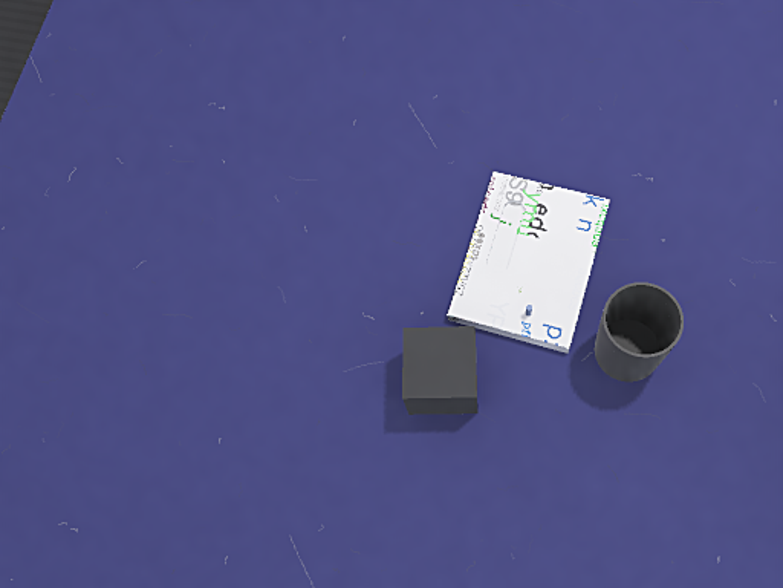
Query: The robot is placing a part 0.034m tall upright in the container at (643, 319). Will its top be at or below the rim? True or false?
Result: True.
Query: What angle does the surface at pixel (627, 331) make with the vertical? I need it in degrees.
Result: 90°.
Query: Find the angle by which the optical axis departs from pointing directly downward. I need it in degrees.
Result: 21°.
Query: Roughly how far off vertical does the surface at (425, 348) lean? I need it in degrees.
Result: 90°.
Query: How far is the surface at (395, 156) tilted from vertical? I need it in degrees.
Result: 90°.
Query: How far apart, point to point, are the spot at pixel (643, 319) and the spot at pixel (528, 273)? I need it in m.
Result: 0.083m.
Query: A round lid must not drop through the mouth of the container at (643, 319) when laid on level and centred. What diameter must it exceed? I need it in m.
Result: 0.045m.
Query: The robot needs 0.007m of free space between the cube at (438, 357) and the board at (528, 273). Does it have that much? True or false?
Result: True.
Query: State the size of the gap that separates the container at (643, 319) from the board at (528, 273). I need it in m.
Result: 0.015m.
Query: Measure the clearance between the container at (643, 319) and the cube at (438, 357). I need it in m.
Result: 0.079m.
